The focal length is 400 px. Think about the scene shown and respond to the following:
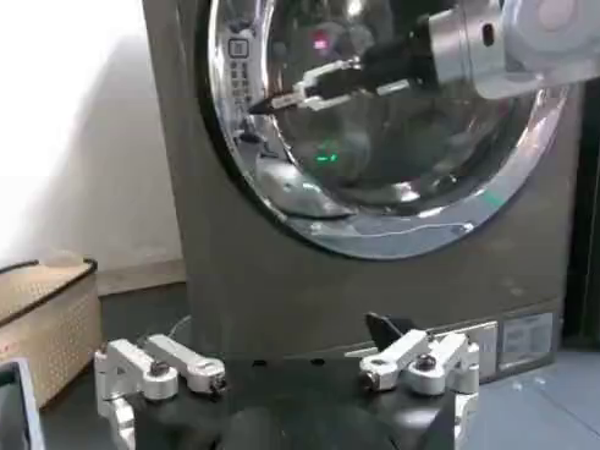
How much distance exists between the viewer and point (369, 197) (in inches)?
22.84

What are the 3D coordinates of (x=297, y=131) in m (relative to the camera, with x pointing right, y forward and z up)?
(-0.005, 0.540, 0.124)

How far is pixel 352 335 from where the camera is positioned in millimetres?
659

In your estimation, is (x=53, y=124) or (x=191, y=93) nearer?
(x=191, y=93)

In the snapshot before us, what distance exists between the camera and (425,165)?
0.623m

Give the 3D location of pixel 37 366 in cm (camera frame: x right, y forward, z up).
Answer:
(-50.2, 72.1, -27.0)

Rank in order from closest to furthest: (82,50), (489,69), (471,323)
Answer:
(489,69)
(471,323)
(82,50)

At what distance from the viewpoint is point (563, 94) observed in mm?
615

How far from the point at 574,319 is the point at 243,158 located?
79.2cm

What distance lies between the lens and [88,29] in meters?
1.228

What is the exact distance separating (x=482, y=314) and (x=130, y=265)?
1.136 meters

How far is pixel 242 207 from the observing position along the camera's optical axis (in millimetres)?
570

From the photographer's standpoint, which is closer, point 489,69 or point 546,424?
point 489,69

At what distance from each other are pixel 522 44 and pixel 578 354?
0.709 m

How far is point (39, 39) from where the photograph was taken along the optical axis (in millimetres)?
1186

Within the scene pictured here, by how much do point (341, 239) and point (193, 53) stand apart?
12.08 inches

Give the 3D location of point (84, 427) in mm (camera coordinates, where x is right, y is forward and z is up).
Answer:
(-390, 690, -367)

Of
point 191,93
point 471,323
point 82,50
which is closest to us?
point 191,93

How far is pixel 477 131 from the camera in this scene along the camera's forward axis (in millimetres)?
615

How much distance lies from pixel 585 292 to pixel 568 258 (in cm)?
11.7

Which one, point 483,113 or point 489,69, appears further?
point 483,113

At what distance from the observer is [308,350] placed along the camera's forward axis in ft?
2.110

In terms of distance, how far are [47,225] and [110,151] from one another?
1.081 feet
